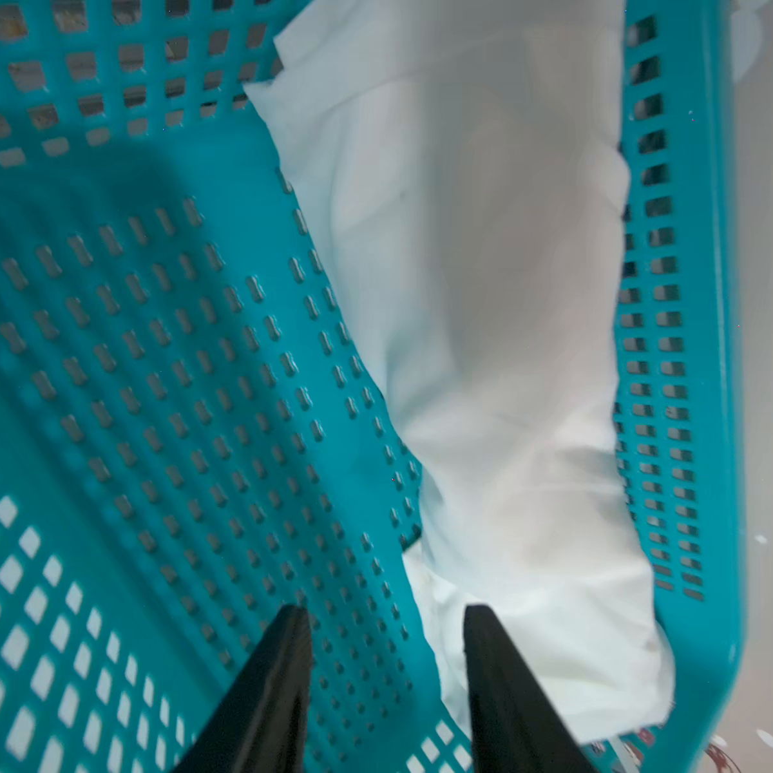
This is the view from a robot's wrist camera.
**Question:** From the wrist cam's point of view, where is the teal basket @ (x=96, y=457) relative to the gripper's aim, horizontally and vertically (millimeters)? Return JSON. Use signs: + is right and down.
**Answer:** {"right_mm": -96, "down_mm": -4}

